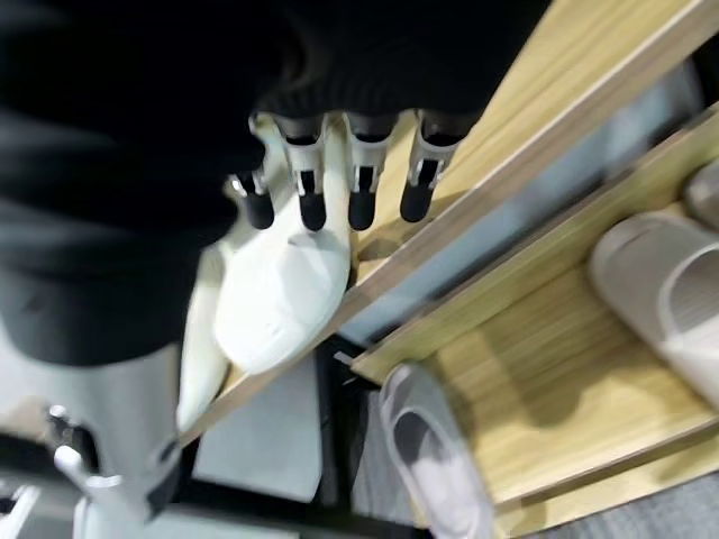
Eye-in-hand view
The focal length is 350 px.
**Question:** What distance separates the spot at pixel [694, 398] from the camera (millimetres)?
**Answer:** 305

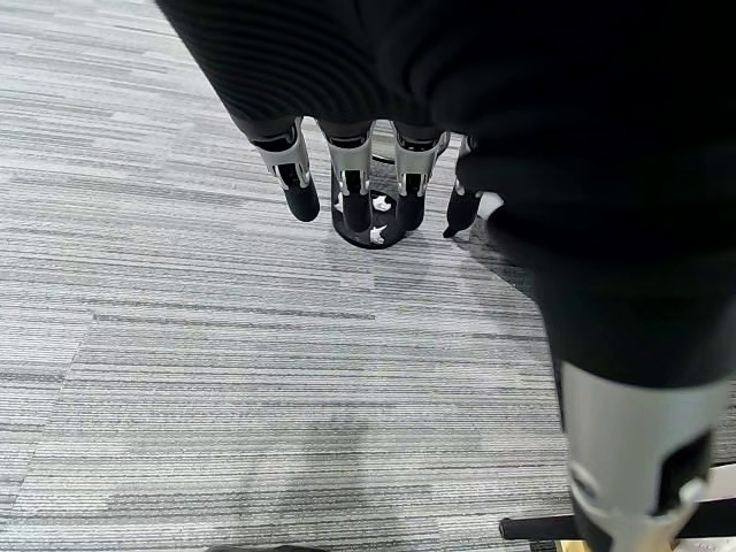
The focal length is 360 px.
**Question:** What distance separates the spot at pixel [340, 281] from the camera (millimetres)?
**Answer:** 615

